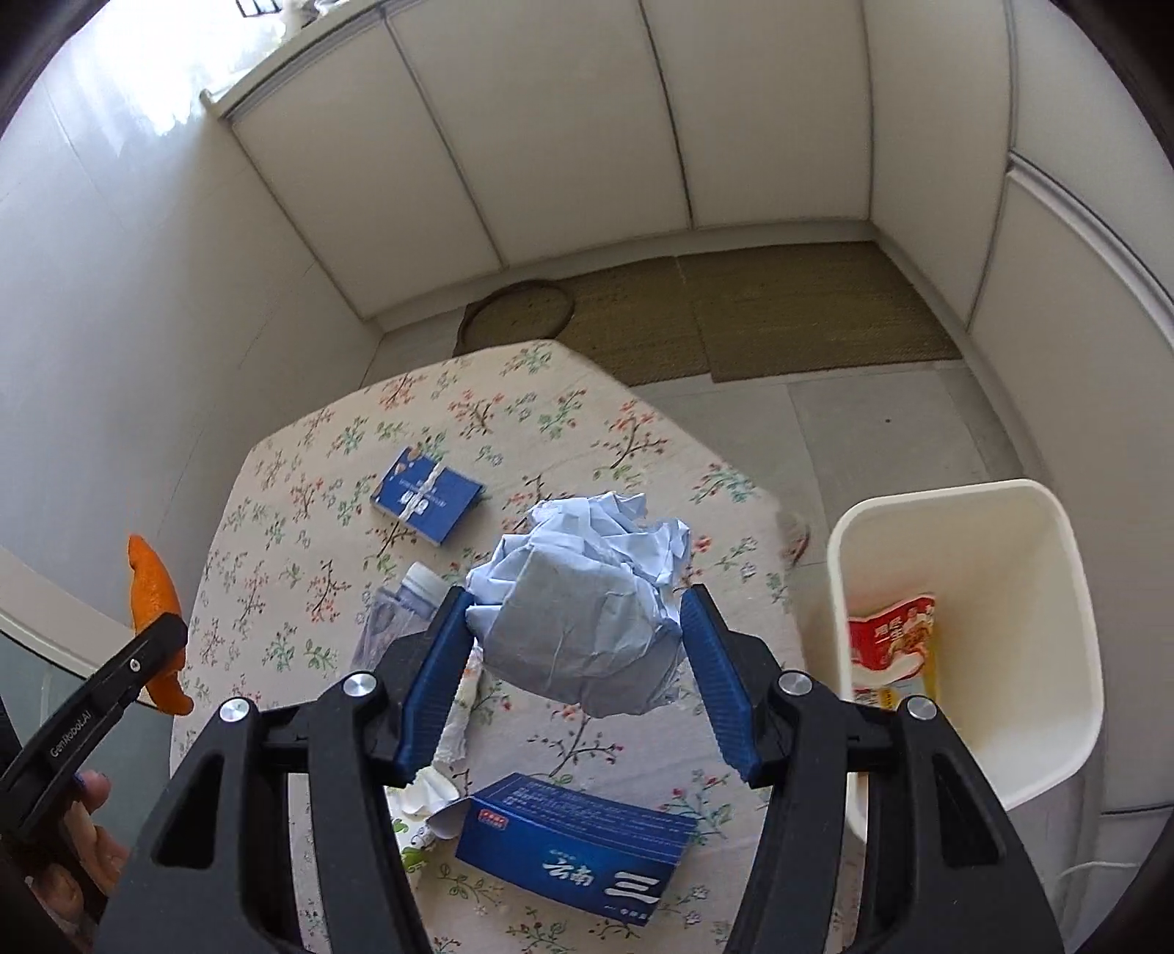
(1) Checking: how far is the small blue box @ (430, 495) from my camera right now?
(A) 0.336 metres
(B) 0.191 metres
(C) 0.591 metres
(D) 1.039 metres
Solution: (A) 0.336 metres
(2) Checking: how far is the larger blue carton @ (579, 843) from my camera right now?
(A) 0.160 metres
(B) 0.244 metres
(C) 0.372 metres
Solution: (A) 0.160 metres
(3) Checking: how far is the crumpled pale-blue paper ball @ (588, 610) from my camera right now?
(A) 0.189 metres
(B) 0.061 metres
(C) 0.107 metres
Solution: (C) 0.107 metres
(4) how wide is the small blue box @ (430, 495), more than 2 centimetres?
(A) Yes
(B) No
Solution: (A) Yes
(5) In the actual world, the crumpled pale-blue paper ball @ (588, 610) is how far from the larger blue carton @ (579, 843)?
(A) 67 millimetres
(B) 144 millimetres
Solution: (B) 144 millimetres
